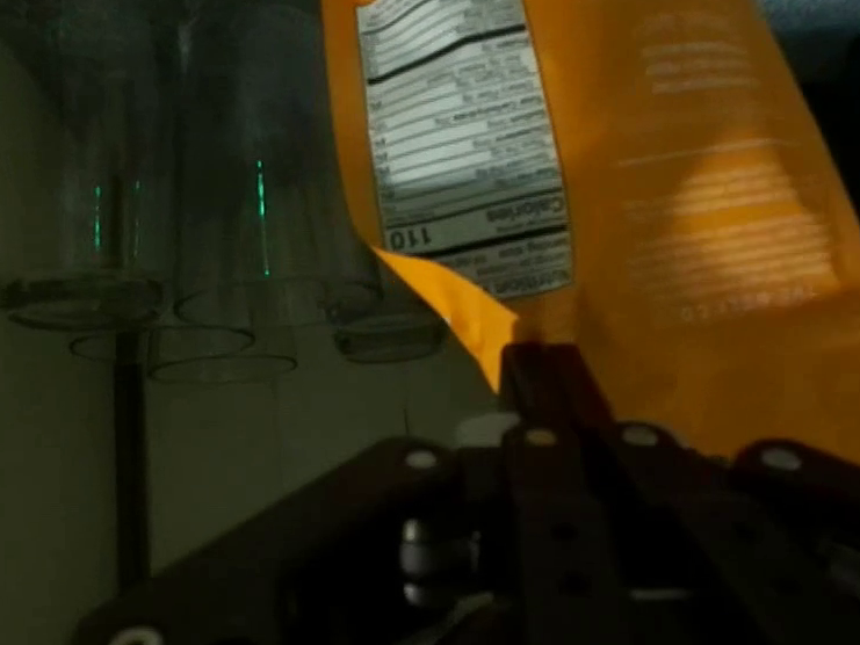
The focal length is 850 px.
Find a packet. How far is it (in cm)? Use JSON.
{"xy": [594, 194], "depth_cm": 17.9}
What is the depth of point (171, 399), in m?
0.528
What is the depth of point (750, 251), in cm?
17.5
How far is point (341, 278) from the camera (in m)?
0.346
